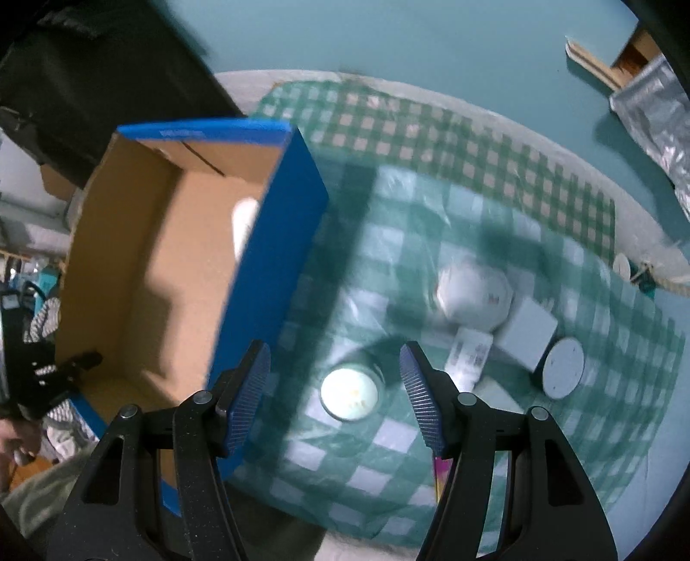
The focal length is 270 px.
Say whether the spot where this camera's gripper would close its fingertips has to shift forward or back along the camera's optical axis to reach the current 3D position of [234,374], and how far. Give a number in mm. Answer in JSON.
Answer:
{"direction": "back", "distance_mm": 41}

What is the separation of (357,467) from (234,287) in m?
0.209

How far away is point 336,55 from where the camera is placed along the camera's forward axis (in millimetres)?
521

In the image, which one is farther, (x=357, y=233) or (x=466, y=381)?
(x=357, y=233)

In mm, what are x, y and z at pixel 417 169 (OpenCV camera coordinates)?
(199, -262, 573)

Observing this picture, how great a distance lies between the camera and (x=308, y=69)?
1.996 ft

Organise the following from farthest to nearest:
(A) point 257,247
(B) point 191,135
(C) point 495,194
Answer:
(C) point 495,194, (B) point 191,135, (A) point 257,247

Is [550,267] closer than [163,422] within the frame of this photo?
No

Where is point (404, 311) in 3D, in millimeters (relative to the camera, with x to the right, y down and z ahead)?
(61, 28, 224)

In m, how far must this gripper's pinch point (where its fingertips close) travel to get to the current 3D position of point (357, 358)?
0.104

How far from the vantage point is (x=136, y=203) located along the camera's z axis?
0.810ft

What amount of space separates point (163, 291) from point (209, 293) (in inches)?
2.87

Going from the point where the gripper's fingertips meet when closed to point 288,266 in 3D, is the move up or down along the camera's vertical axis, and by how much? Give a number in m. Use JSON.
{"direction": "up", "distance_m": 0.047}

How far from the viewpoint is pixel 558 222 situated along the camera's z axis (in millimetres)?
504

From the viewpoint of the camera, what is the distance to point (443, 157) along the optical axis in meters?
0.552

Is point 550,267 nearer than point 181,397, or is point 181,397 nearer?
point 550,267

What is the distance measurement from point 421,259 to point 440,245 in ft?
0.071

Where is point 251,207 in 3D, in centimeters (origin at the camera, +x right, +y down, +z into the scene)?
(-7.7, -6.6, 23.1)

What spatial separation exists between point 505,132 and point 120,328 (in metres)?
0.909

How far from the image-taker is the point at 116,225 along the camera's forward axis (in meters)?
0.227

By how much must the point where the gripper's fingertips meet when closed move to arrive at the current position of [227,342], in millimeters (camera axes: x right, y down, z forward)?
(-63, 0, 14)

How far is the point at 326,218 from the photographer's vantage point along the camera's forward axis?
24.5cm

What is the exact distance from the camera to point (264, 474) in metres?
0.224

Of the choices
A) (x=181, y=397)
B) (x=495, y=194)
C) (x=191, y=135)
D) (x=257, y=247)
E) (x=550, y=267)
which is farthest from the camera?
(x=495, y=194)

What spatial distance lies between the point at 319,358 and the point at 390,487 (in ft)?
0.520

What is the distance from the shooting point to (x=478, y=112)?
0.522m

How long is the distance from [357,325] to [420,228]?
0.103 meters
